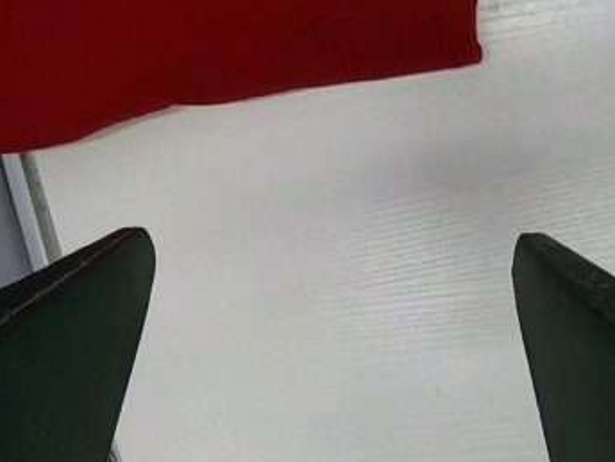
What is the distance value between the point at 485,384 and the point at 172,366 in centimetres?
16.0

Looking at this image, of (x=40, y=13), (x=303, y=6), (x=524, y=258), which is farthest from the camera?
(x=40, y=13)

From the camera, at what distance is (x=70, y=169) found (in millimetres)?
361

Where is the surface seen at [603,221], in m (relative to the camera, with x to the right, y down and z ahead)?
(0.133, -0.004, 0.305)

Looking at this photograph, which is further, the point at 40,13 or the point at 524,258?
the point at 40,13

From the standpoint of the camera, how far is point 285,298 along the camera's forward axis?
0.352 metres

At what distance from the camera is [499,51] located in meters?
0.297

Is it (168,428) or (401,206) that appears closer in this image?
(401,206)

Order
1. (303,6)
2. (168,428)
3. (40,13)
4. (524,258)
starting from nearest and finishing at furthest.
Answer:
(524,258) < (303,6) < (40,13) < (168,428)

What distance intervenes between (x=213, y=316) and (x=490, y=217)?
0.483 ft

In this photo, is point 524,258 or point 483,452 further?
point 483,452

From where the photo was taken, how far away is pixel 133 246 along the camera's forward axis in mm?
145

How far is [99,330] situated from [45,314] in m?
0.022

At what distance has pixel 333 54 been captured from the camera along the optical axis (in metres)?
0.286

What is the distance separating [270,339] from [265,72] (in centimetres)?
13.7

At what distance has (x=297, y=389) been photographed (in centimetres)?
36.3

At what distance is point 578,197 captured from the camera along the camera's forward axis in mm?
305

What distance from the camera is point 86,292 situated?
12.1 centimetres

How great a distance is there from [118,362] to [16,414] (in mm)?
40

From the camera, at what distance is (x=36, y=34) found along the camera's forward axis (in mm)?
314

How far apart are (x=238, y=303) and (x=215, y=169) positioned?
0.069m

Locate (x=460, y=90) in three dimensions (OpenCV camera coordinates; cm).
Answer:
(6.9, -6.3, 30.5)

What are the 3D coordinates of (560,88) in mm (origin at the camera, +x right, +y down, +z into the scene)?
(111, -62, 295)
